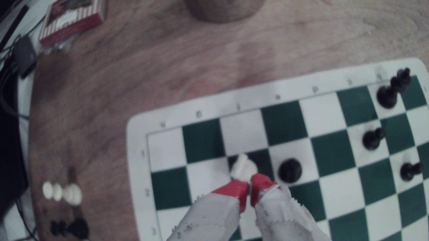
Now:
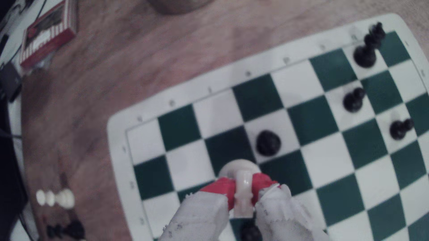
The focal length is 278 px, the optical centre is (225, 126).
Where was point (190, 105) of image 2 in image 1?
[217, 119]
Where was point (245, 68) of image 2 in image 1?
[275, 91]
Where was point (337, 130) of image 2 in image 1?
[354, 165]
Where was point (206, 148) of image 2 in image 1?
[229, 166]
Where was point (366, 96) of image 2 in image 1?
[384, 136]
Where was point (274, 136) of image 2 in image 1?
[297, 164]
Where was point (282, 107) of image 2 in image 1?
[306, 136]
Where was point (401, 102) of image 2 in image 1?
[414, 145]
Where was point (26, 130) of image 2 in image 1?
[36, 112]
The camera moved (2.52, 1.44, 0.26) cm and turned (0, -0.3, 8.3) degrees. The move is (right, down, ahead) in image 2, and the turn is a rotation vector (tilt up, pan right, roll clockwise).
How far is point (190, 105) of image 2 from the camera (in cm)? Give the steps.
In image 1: (217, 119)
Lens distortion: small
With the camera's turn undone = (217, 119) rotated by (0, 0.3, -8.3) degrees = (218, 120)
Disparity in x = 218 - 190 = 28 px
Pixels from centre = 218 - 225 = -7 px
Depth = (focal length * move right - pixels from centre * move ahead) / disparity = (278 * 2.52 - (-7) * 0.26) / 28 = (700.56 - (-1.82)) / 28 = 702.38 / 28 = 25.1 cm
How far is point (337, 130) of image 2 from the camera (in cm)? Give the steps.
In image 1: (354, 165)
Lens distortion: too large to triangulate
Depth ≈ 21.5 cm
